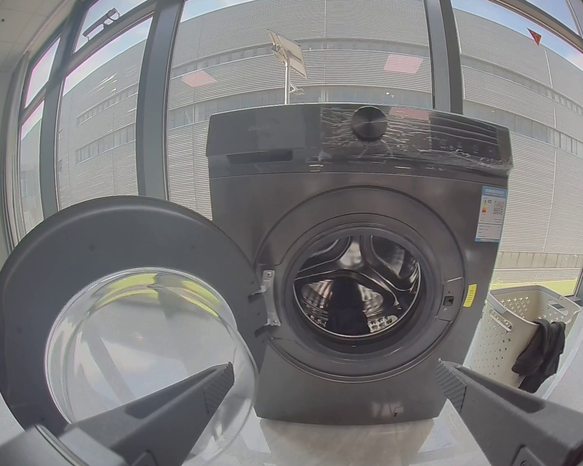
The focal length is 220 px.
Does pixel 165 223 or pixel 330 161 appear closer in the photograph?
pixel 165 223

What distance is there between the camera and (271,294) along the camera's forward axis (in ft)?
1.448

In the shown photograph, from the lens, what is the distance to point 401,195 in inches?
13.64

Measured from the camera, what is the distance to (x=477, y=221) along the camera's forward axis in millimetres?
319

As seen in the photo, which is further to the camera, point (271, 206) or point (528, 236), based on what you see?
point (528, 236)

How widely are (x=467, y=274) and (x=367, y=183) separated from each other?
278 mm

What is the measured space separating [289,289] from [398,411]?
19.67 inches

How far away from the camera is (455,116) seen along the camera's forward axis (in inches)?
11.74

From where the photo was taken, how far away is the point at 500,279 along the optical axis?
89.0cm

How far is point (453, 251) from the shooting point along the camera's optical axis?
346 millimetres

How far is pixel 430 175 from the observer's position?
32.4 cm

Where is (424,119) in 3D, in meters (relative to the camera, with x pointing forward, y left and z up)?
(0.311, -0.221, 0.205)

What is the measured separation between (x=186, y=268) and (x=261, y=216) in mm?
165

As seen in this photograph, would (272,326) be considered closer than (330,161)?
No

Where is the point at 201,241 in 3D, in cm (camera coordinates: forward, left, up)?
(30.5, 12.9, -1.0)

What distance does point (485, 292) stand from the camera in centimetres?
33.8

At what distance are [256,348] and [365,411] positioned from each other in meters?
0.394

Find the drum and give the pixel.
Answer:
(356, 287)
